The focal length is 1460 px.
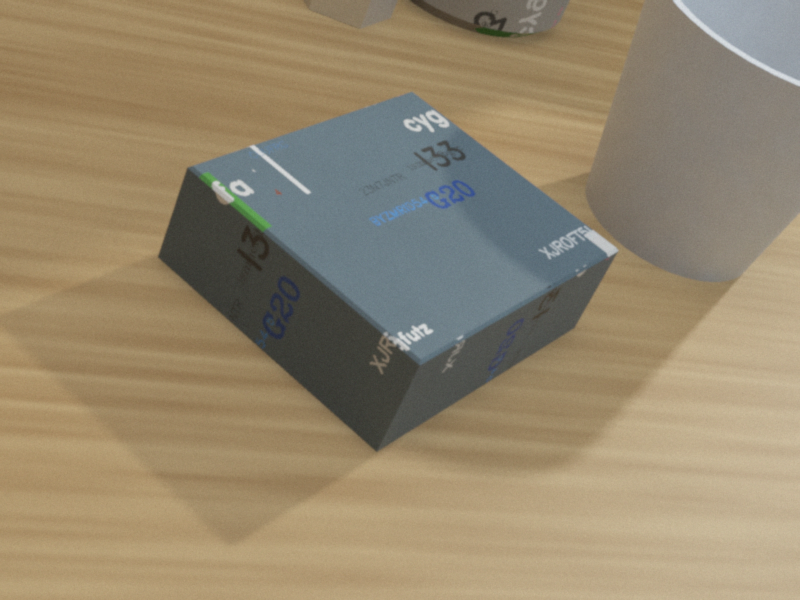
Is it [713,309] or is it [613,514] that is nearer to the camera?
[613,514]

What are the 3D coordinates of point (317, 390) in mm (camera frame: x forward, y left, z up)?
(343, 19, -21)

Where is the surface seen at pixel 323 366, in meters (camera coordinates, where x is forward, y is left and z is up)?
(0.339, 0.018, -0.015)

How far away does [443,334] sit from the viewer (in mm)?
331

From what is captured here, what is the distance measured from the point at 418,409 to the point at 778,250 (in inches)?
7.42

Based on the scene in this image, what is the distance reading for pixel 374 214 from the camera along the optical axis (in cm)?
35.8

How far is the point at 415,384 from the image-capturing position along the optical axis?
32.7 centimetres

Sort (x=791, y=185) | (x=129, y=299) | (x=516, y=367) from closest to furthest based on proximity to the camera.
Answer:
(x=129, y=299) < (x=516, y=367) < (x=791, y=185)

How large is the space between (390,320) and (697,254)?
14.5 centimetres

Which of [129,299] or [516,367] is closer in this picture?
[129,299]

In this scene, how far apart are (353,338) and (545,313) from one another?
0.063 metres

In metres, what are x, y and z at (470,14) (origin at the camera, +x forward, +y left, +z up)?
(0.512, -0.025, 0.100)

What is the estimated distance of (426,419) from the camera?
35.1cm

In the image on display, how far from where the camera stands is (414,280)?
13.51 inches

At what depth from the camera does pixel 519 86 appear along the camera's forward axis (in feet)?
1.652

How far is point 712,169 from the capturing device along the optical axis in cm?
41.7

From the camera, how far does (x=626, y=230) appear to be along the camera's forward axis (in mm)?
444

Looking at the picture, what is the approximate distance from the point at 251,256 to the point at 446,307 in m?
0.047

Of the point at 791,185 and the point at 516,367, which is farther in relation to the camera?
the point at 791,185

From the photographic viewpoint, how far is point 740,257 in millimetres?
444

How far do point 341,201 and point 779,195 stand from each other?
0.140m

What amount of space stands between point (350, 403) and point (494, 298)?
4.3 cm

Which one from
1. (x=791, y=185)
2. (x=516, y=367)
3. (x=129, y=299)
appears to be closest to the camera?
(x=129, y=299)
